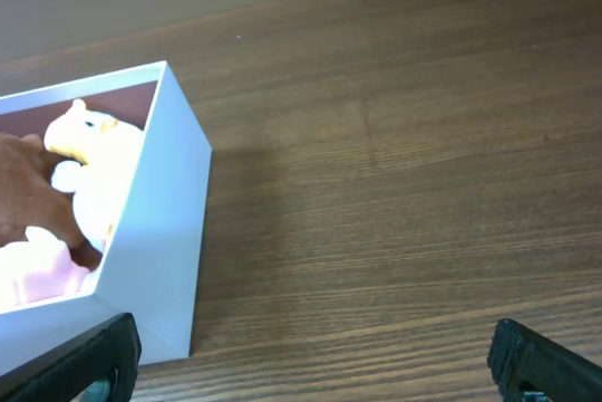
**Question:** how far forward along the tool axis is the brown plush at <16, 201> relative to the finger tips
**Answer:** 0.143 m

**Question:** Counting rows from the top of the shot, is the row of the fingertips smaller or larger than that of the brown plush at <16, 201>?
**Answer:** Larger

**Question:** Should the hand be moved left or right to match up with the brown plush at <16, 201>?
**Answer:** Left

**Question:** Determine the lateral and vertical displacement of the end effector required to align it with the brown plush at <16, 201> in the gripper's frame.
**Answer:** Left: 0.204 m and down: 0.029 m

